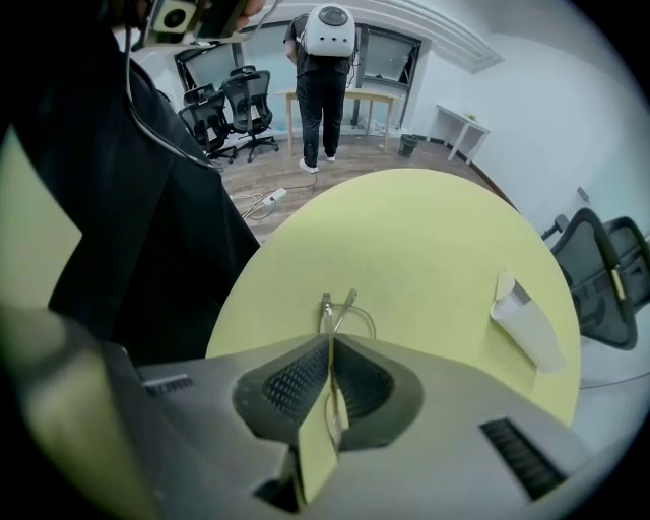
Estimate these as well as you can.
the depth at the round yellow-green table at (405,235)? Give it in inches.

8 inches

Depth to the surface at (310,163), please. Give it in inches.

54 inches

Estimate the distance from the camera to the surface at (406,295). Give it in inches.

6 inches

